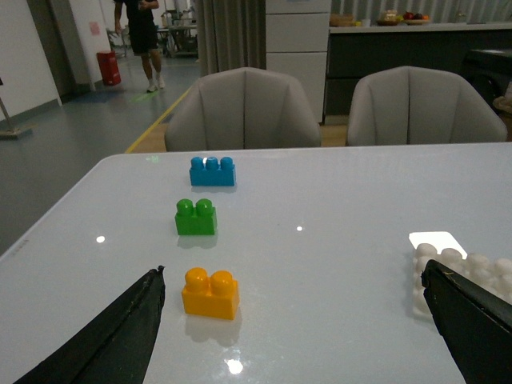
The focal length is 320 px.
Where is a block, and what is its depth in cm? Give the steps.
Pixel: (210, 296)
Opposite edges: (183, 289), (238, 296)
Size in pixels = √((238 - 183)² + (296 - 289)²) = 55 px
Physical size ≈ 6.8 cm
Depth = focal length × physical size / size in pixels = 320 × 6.8 / 55 = 39.6 cm
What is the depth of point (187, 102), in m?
1.010
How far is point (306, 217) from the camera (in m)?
0.597
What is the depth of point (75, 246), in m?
0.550
